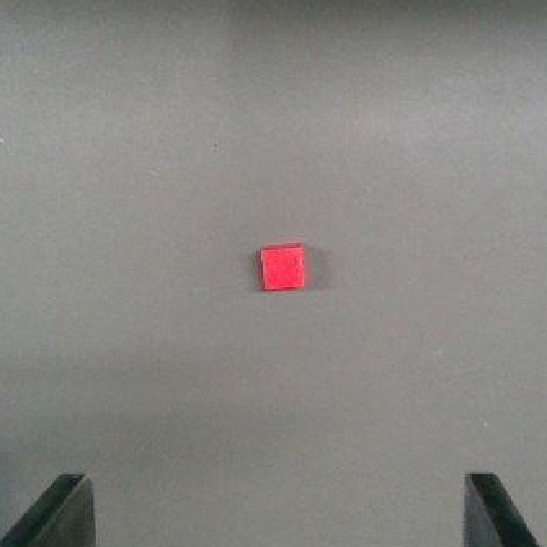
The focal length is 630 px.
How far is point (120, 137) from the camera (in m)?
0.579
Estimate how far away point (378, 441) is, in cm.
62.5
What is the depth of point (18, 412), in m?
0.619
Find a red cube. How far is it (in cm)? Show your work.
Pixel: (283, 266)
Edge pixels: (283, 245), (283, 288)
Size in the image = 288 − 245 = 43 px
True size ≈ 3.9 cm
Distance = focal length × true size / size in the image = 630 × 3.9 / 43 = 57.1 cm
